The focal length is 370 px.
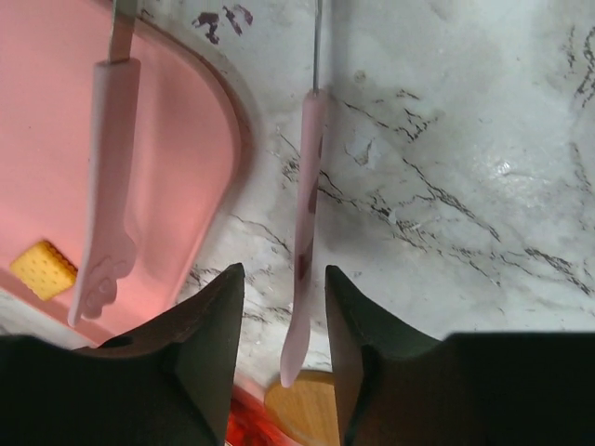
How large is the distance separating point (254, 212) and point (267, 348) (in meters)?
0.097

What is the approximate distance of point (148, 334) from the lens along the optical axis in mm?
80

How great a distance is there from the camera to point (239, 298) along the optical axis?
0.477 feet

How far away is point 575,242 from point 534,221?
0.055 feet

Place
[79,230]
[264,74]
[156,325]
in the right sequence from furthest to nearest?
[79,230] → [264,74] → [156,325]

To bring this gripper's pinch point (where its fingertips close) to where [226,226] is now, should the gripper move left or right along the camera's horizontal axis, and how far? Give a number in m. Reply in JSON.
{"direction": "left", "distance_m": 0.028}

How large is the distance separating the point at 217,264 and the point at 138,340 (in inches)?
4.50

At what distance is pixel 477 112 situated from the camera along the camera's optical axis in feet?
0.373

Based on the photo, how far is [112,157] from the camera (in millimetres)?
138

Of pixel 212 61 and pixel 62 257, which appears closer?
pixel 212 61

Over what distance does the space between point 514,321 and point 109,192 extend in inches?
6.99

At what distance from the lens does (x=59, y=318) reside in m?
0.252

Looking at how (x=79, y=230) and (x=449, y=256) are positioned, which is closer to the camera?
(x=449, y=256)

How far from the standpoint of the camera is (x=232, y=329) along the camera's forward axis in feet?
0.434

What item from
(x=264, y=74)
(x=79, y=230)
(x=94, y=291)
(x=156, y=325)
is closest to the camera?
(x=156, y=325)

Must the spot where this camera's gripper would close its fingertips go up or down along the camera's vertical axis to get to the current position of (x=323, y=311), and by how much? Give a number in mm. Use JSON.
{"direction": "down", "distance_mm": 24}

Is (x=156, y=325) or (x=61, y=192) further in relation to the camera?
(x=61, y=192)

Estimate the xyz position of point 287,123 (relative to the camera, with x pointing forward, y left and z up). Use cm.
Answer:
(13.4, 0.5, 3.9)

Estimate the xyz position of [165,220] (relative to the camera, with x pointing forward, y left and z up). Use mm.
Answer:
(179, 67, 3)

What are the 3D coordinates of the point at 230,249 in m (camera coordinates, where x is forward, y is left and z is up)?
(0.180, 0.035, -0.011)

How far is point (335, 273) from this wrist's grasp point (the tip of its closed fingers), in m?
0.025

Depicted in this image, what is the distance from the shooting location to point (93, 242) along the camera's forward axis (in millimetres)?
155

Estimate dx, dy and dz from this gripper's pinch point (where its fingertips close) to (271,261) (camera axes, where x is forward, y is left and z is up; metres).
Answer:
(0.028, 0.008, 0.002)

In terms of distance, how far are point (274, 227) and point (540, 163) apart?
4.05 inches

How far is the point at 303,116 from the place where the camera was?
0.129 m

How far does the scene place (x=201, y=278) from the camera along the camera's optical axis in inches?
7.86

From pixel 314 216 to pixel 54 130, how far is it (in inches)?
5.05
